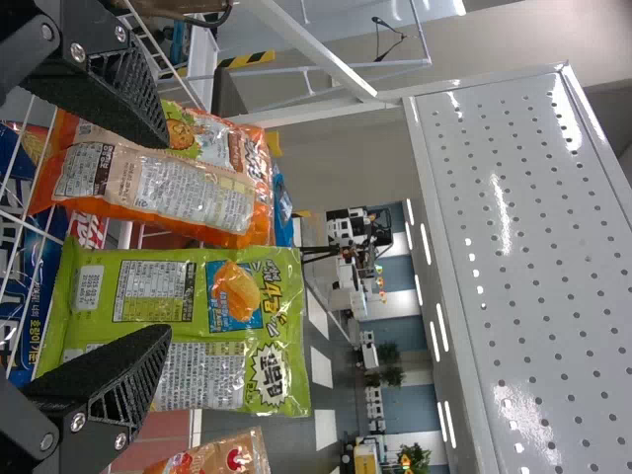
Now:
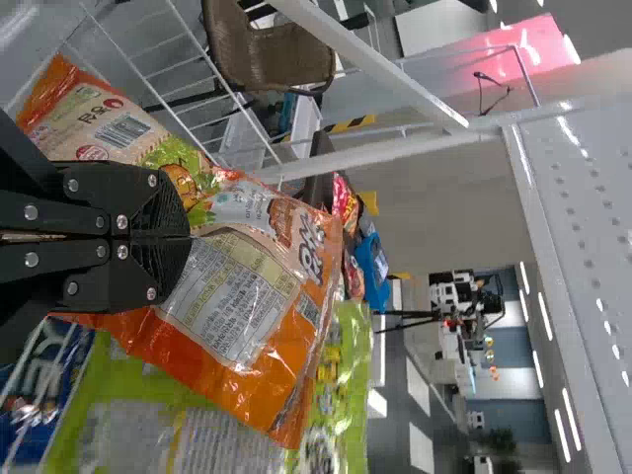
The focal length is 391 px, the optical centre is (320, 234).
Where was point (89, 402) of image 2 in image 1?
[63, 349]
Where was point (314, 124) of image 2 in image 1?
[211, 59]
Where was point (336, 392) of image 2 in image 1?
[279, 319]
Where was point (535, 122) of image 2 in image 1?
[429, 95]
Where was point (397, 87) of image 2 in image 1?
[320, 60]
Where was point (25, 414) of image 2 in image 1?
out of view
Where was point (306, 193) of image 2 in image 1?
hidden
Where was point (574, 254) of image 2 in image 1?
[451, 205]
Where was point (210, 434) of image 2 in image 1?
[183, 361]
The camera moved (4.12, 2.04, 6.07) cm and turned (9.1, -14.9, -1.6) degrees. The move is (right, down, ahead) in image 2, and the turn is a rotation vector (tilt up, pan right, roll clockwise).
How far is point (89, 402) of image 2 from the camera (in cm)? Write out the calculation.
Same point in image 1: (63, 349)
Lens distortion: small
Corrected for the turn = (63, 349) rotated by (-9.1, 14.9, 1.6) degrees = (177, 396)
Disparity in x = 177 - 89 = 88 px
Pixels from centre = 177 - 320 = -143 px
Depth = (focal length * move right - pixels from centre * move ahead) / disparity = (391 * 4.12 - (-143) * 6.07) / 88 = (1610.92 - (-868.01)) / 88 = 2478.93 / 88 = 28.2 cm
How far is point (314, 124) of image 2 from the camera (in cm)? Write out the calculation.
Same point in image 1: (211, 59)
Lens distortion: small
Corrected for the turn = (211, 59) rotated by (-9.1, 14.9, 1.6) degrees = (322, 133)
Disparity in y = 133 - 124 = 9 px, too small to triangulate
Depth ≈ 233.4 cm
